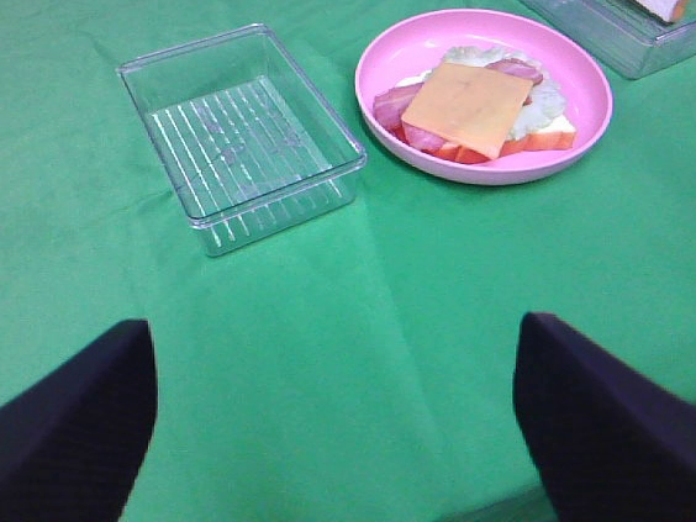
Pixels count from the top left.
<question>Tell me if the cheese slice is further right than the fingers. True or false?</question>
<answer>true</answer>
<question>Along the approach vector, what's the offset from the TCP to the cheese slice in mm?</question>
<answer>roughly 384 mm</answer>
